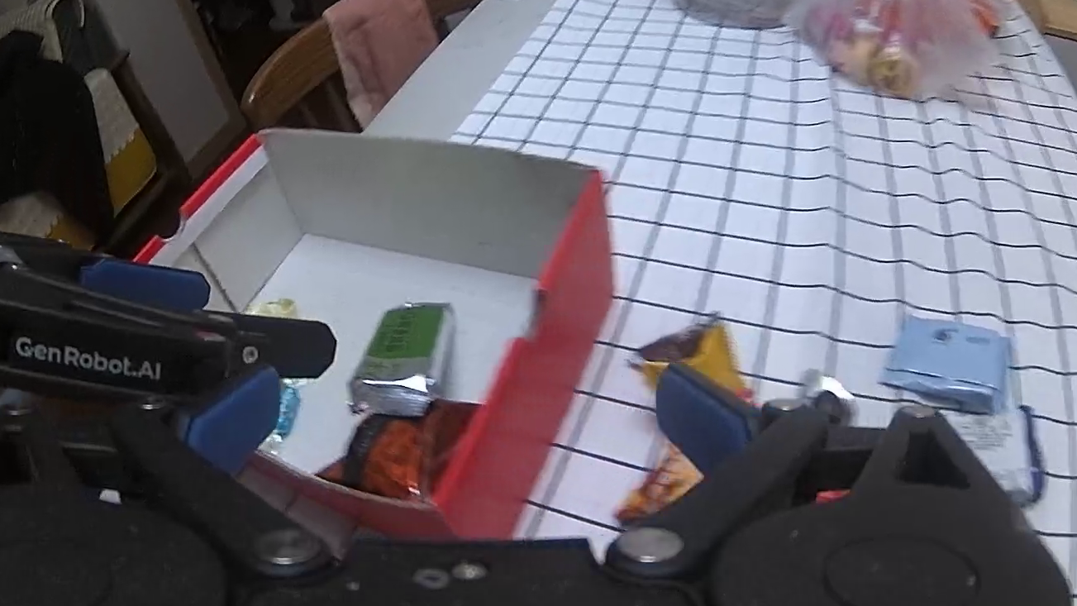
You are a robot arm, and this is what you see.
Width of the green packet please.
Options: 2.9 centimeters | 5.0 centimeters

5.0 centimeters

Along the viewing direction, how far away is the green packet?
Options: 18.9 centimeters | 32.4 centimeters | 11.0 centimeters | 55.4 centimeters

32.4 centimeters

